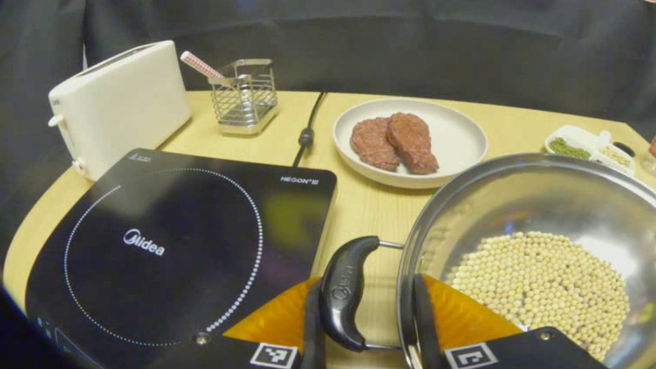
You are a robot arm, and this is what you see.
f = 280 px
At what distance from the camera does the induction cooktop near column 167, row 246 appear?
~18.6 centimeters

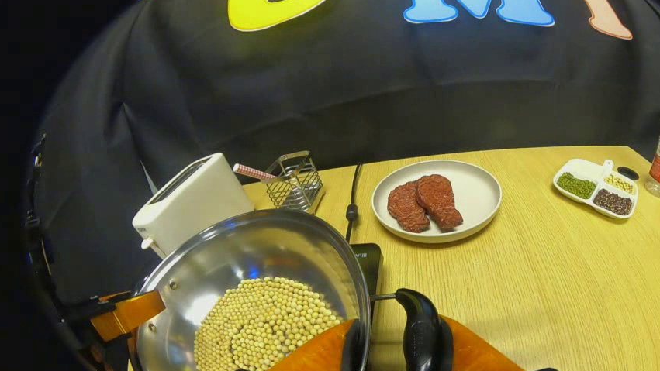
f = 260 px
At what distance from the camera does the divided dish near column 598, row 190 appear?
~23.4 centimeters

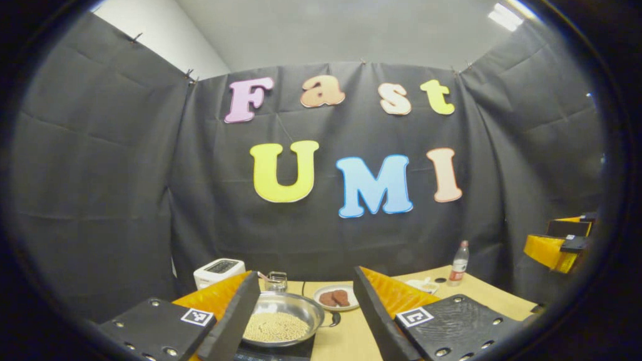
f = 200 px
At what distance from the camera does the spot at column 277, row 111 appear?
~106.6 centimeters

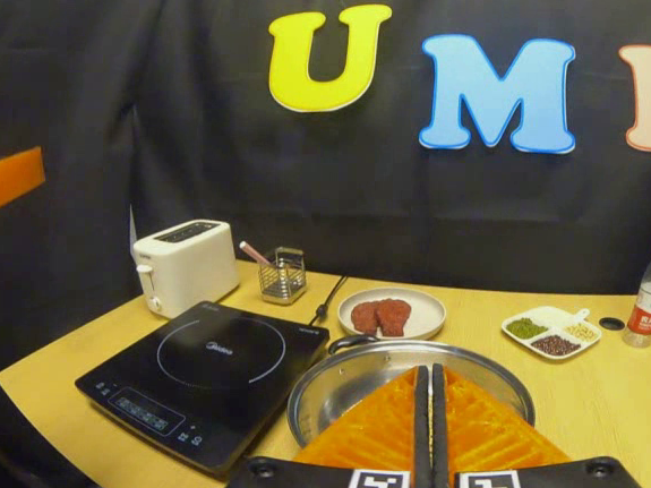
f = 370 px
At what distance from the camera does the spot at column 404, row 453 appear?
~8.8 centimeters

